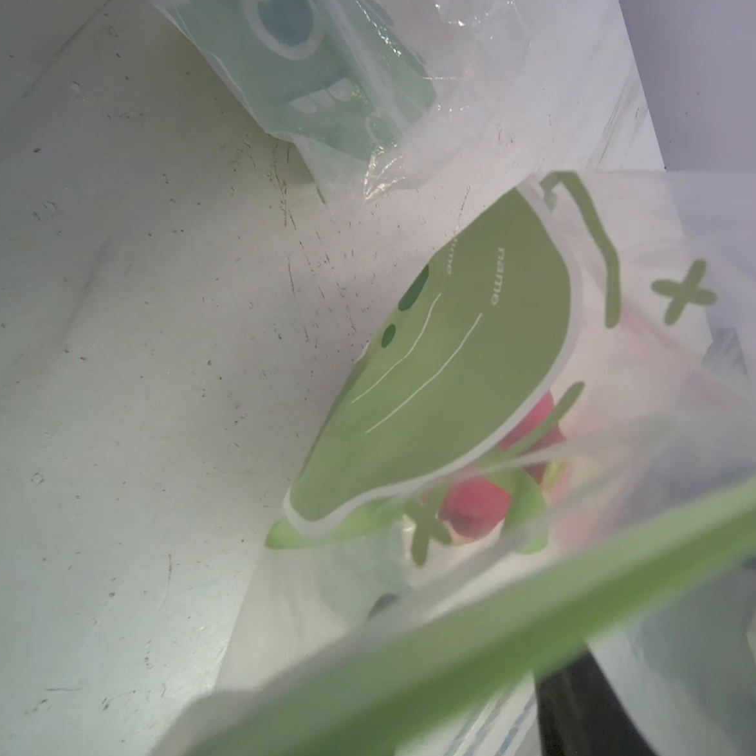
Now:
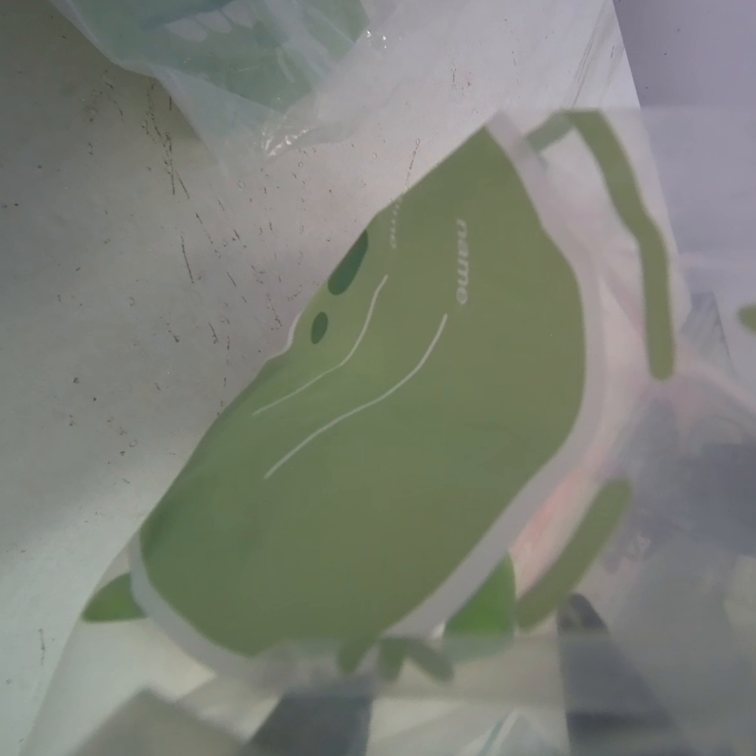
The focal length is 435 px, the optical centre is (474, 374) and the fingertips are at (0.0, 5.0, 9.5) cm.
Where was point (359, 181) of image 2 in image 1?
[421, 218]
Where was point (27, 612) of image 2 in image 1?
[162, 538]
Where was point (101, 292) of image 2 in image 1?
[231, 297]
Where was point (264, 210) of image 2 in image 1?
[348, 240]
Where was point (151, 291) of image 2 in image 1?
[264, 298]
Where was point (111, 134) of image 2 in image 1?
[246, 181]
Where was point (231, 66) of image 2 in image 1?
[331, 131]
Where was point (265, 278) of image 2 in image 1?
[346, 294]
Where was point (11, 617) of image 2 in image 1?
[151, 541]
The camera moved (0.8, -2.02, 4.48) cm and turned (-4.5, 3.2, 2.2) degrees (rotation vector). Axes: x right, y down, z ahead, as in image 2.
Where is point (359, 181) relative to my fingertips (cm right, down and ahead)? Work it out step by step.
In image 1: (421, 218)
Lens distortion: small
Corrected for the turn = (421, 218) rotated by (4.5, -3.2, -2.2) degrees = (387, 179)
Disparity in x = 387 - 359 = 28 px
Pixels from centre = 387 - 474 = -87 px
Depth = (focal length * move right - pixels from centre * move ahead) / disparity = (435 * 0.8 - (-87) * 4.48) / 28 = (348 - (-389.76)) / 28 = 737.76 / 28 = 26.3 cm
Right of the camera: about -7.0 cm
Down from the camera: about -11.0 cm
From the fingertips = (right, down, depth) - fingertips = (-7.0, -11.0, 26.3) - (0.0, 5.0, 9.5) = (-7.0, -16.0, 16.8) cm
Between the fingers? no
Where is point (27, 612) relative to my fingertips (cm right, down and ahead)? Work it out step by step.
In image 1: (162, 538)
Lens distortion: small
Corrected for the turn = (162, 538) rotated by (4.5, -3.2, -2.2) degrees = (139, 518)
Disparity in x = 139 - 27 = 112 px
Pixels from centre = 139 - 474 = -335 px
Depth = (focal length * move right - pixels from centre * move ahead) / disparity = (435 * 0.8 - (-335) * 4.48) / 112 = (348 - (-1500.8)) / 112 = 1848.8 / 112 = 16.5 cm
Right of the camera: about -17.0 cm
Down from the camera: about 8.5 cm
From the fingertips = (right, down, depth) - fingertips = (-17.0, 8.5, 16.5) - (0.0, 5.0, 9.5) = (-17.0, 3.5, 7.0) cm
Between the fingers? no
